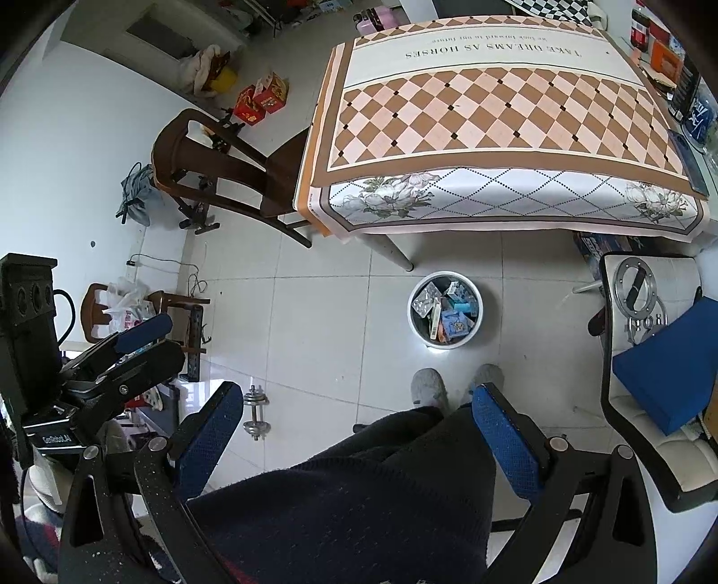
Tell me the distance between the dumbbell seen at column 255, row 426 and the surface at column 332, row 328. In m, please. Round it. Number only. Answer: 0.8
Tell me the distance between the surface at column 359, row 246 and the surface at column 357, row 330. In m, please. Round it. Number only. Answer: 0.4
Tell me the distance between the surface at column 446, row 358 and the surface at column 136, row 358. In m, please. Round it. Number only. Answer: 1.1
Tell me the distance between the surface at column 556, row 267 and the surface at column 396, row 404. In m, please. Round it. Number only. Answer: 0.9
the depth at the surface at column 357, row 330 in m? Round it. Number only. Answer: 1.3
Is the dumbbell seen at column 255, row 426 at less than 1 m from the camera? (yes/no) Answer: No.
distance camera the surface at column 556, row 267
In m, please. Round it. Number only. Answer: 0.9
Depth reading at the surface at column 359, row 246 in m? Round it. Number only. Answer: 1.3
